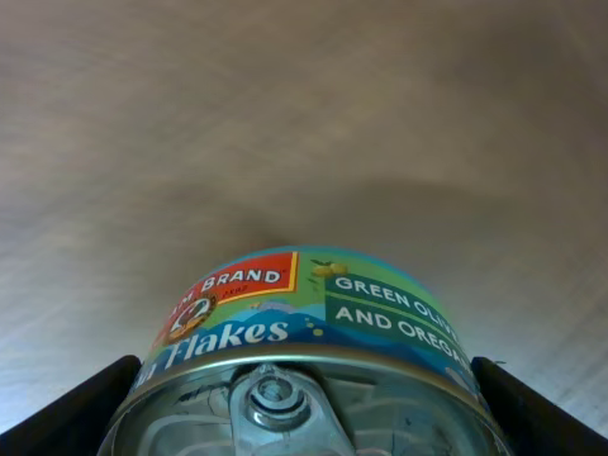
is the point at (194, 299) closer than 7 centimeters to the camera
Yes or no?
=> no
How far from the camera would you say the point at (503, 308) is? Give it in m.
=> Estimated at 0.14 meters.
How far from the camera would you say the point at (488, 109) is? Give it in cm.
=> 15 centimeters from the camera.
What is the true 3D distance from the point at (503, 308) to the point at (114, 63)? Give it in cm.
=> ~15 centimeters
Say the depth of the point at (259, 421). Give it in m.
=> 0.07 meters or so.
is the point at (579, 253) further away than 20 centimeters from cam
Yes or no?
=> no
